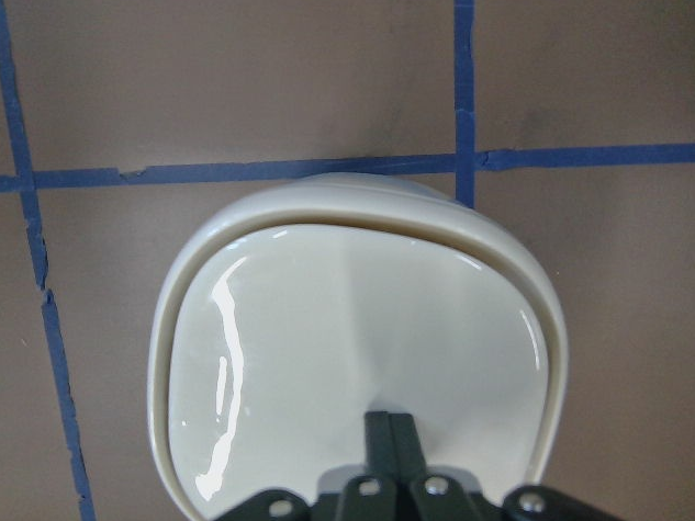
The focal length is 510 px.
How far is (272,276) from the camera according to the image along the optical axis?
14.7 centimetres

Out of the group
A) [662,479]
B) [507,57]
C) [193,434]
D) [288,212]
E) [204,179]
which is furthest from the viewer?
[662,479]

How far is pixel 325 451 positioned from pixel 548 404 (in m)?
0.072

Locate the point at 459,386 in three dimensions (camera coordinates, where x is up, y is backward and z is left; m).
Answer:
(-0.038, -0.154, -0.034)

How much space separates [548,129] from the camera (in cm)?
26.3

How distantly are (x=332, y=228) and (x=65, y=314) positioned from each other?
236 mm

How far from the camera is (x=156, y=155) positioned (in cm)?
27.9

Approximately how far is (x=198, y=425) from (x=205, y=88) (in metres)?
0.180

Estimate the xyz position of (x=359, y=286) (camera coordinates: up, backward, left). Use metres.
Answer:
(-0.008, -0.147, -0.003)

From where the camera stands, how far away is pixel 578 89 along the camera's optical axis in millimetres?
257

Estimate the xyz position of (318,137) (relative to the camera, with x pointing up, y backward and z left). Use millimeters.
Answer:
(66, -271, 15)

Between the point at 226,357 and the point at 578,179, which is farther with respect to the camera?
the point at 578,179

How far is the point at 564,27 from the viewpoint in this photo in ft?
0.822

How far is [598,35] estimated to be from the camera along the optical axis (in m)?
0.250

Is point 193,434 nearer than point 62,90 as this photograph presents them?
Yes

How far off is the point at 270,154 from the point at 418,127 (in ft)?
0.265

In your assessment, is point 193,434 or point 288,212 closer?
point 288,212

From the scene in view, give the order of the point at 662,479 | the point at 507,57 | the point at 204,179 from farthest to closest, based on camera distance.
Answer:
the point at 662,479, the point at 204,179, the point at 507,57

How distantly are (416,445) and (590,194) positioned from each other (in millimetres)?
195

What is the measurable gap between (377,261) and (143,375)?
22.8 cm

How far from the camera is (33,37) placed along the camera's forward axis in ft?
0.869

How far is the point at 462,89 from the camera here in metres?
0.261

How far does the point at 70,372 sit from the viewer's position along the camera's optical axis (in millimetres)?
317
